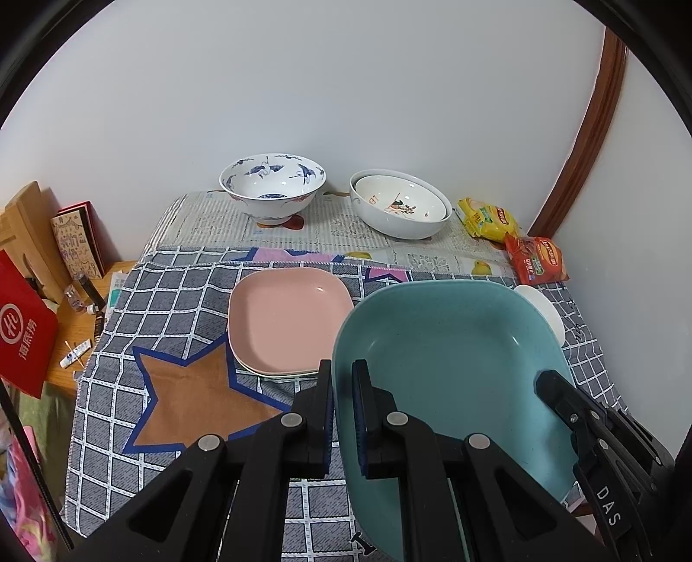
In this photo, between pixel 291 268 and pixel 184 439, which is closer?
pixel 184 439

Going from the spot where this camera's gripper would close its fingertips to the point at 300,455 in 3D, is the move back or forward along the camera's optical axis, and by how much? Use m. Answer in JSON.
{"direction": "back", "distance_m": 0.063}

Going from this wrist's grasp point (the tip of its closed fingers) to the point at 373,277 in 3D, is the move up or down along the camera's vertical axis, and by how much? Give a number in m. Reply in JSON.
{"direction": "up", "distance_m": 0.069}

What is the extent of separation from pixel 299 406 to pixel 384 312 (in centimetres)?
7.0

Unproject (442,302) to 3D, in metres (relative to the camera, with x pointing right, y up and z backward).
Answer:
(0.059, -0.001, -0.149)

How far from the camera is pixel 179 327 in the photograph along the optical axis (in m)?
0.273

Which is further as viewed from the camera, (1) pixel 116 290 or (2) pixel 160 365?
(1) pixel 116 290

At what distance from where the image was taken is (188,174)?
44.9 centimetres

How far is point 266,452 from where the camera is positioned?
6.2 cm

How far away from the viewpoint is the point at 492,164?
51.3 centimetres

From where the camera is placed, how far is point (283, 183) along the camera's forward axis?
47.5 cm

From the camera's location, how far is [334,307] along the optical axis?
12.86 inches

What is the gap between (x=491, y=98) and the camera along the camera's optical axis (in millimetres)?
379

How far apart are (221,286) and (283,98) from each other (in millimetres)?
359

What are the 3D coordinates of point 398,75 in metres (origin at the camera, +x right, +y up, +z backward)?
(0.106, 0.421, -0.357)

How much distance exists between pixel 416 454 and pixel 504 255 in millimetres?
587

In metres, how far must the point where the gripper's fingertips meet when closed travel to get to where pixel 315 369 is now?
0.144

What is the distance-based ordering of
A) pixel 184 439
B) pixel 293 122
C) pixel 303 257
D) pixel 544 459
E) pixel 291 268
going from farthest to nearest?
pixel 293 122, pixel 303 257, pixel 291 268, pixel 184 439, pixel 544 459

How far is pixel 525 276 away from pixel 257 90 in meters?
0.617

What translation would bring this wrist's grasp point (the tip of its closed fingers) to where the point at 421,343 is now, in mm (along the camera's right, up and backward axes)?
(46, 10, -18)

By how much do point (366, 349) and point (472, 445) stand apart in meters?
0.079

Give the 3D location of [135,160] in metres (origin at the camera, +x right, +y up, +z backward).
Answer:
(-0.447, 0.305, -0.384)

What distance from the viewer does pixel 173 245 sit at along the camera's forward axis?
361 millimetres

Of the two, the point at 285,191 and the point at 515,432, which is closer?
the point at 515,432

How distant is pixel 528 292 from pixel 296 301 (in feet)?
1.206

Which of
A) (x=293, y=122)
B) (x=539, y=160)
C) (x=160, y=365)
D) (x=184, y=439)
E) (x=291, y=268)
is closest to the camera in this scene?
(x=184, y=439)

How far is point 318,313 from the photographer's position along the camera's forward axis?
32.5cm
